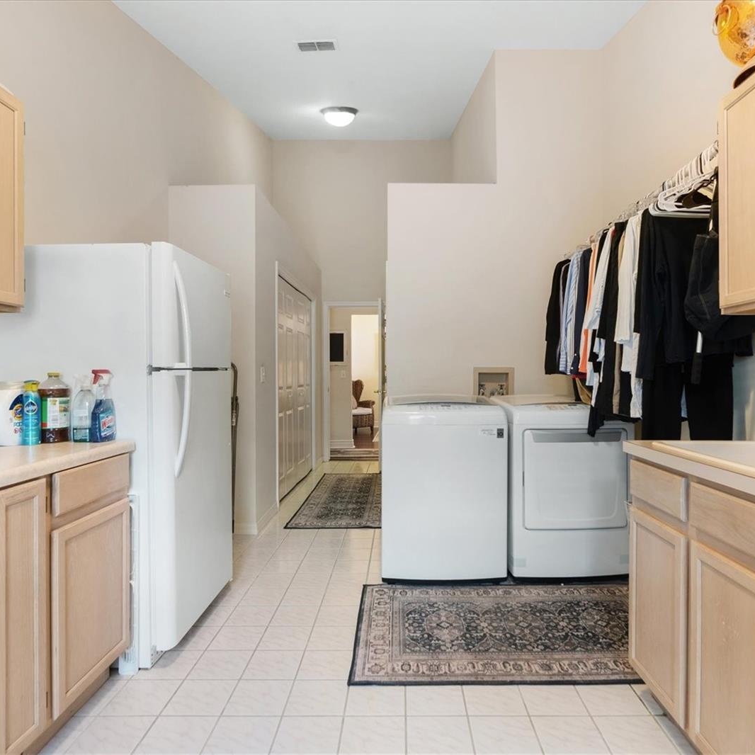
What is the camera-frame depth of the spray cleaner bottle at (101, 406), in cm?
202.7
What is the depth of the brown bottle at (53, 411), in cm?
197.5
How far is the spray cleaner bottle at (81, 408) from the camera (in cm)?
201.8
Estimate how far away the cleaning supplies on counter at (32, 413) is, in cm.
193.8
